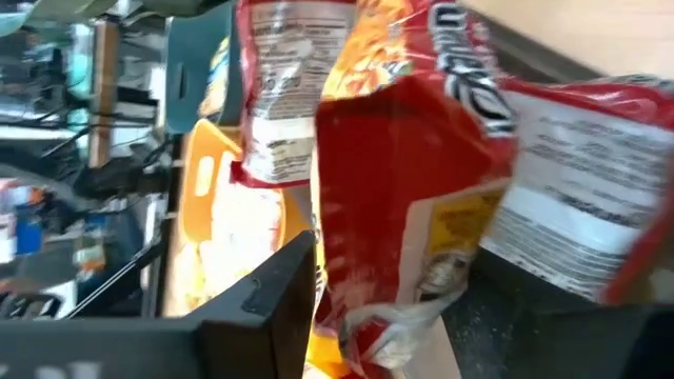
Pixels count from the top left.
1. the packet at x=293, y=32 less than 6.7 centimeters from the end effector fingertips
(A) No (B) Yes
A
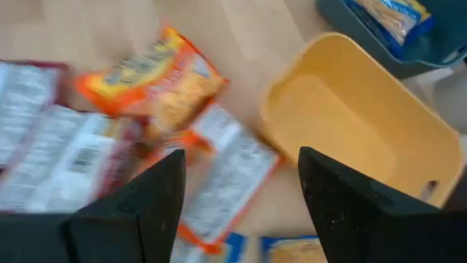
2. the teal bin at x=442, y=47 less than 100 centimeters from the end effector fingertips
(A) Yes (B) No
A
